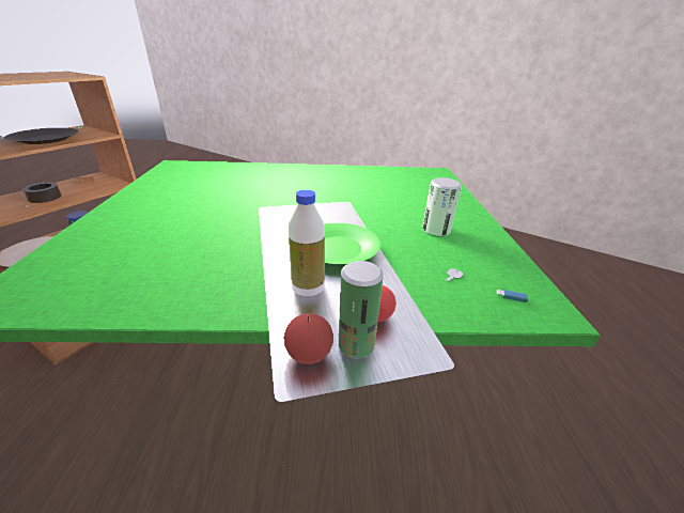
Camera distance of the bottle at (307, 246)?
About 52.7 cm
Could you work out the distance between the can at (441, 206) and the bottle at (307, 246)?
About 35.8 cm
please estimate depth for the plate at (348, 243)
About 73.2 cm
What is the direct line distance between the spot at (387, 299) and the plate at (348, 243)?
About 25.2 cm
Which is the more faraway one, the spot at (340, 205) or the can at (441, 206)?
The spot at (340, 205)
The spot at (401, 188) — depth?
About 103.6 cm
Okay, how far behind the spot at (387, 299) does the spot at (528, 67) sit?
About 176.5 cm
